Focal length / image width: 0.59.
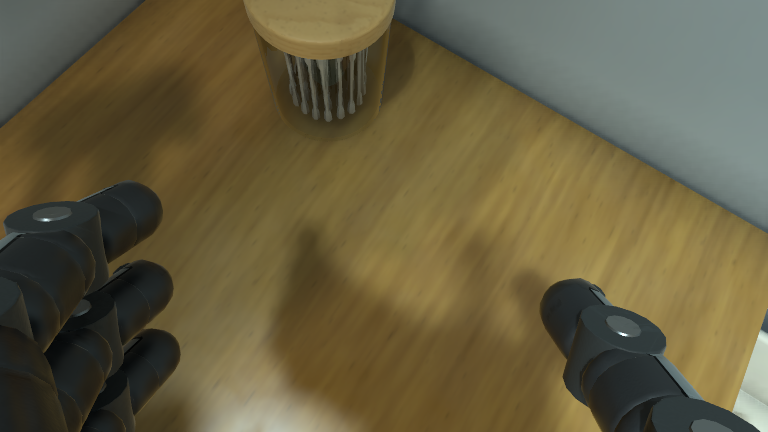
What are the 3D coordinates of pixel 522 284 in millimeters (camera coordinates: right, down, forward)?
(82, 41, 271)

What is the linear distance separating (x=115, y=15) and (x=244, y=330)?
0.232m

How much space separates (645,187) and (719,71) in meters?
0.087

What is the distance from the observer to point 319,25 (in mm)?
207

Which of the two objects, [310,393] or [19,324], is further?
[310,393]

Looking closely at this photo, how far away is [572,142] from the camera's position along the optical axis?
30.6 centimetres

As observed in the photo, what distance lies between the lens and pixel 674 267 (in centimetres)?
28.1

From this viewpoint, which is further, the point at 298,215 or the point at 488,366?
the point at 298,215

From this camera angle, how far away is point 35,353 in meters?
0.063

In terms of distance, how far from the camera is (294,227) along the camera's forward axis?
0.274 m

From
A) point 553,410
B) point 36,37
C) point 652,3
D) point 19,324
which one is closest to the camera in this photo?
point 19,324

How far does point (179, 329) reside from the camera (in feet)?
0.821

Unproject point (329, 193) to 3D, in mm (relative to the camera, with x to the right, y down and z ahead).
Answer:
(-34, -14, 282)

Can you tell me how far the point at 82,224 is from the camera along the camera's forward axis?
9.2 centimetres

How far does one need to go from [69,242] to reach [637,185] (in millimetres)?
310

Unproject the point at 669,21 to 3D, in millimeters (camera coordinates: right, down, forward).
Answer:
(139, -95, 224)

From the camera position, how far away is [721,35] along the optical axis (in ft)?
0.707

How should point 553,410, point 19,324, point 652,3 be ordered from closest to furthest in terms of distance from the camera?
point 19,324 < point 652,3 < point 553,410

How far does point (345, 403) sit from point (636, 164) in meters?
0.238

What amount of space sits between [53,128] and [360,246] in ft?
0.671

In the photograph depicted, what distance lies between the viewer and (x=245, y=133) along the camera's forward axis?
0.959 ft

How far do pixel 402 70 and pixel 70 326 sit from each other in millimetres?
264

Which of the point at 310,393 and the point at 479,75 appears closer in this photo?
the point at 310,393
